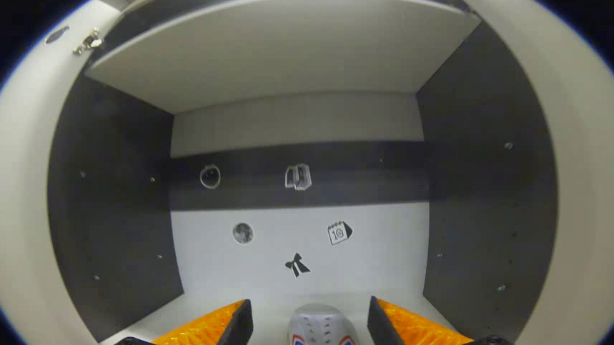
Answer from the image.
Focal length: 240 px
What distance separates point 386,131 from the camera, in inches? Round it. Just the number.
15
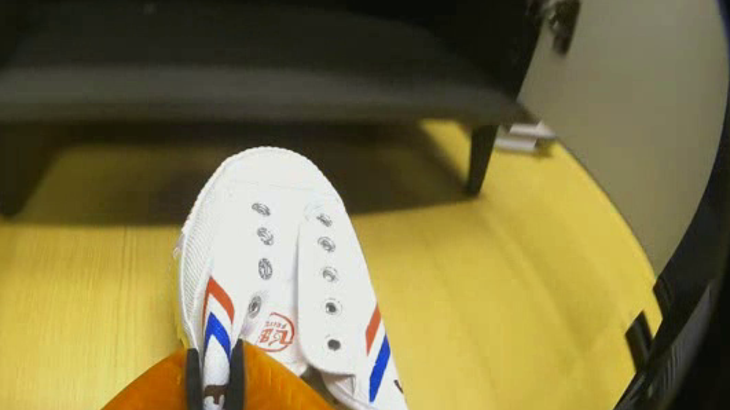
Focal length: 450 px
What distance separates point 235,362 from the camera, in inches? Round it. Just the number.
5
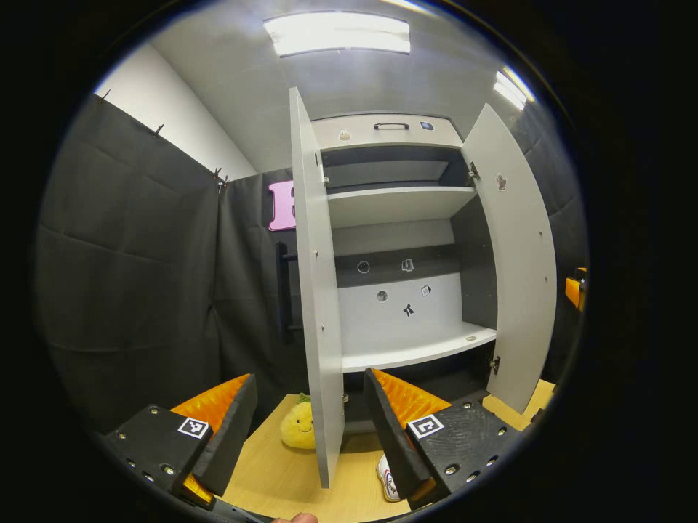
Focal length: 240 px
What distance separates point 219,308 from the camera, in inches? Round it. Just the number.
40
